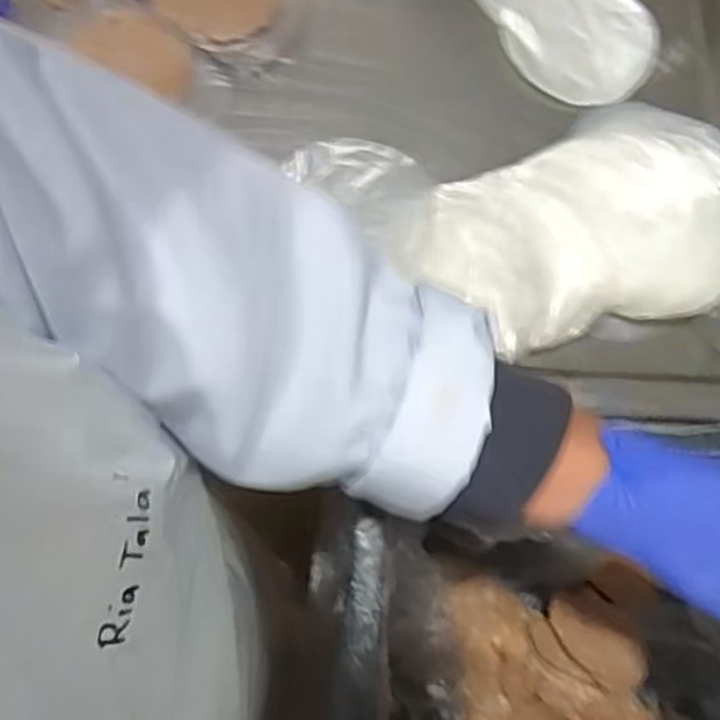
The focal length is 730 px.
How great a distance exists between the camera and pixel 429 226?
523mm

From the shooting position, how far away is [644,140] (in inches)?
20.28

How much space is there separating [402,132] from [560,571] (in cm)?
40.1

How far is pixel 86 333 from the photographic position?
0.248 metres

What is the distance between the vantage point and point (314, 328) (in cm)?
29.1

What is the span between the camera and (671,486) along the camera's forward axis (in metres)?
0.311

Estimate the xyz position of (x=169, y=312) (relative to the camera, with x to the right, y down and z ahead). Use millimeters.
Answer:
(-71, -18, 274)

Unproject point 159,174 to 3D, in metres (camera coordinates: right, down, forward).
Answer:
(-0.066, -0.061, 0.244)

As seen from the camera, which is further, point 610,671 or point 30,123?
point 610,671

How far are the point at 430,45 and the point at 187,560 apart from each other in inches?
18.06

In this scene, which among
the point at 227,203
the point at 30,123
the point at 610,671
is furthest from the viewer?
the point at 610,671

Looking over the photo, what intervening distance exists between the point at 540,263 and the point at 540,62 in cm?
19.7

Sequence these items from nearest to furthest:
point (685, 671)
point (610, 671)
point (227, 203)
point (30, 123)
point (30, 123) → point (227, 203) → point (610, 671) → point (685, 671)

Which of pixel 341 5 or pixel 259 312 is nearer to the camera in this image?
pixel 259 312

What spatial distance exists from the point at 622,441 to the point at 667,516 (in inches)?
1.44

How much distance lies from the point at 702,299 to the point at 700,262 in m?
0.025

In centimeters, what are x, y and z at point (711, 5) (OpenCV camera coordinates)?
(34.6, -34.9, 71.9)

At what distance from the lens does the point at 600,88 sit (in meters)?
0.576

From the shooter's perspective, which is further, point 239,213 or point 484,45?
point 484,45

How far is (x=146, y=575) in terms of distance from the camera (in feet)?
0.824

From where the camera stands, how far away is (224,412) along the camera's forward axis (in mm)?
302

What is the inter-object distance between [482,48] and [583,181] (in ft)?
0.530

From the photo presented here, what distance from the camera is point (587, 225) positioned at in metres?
0.494
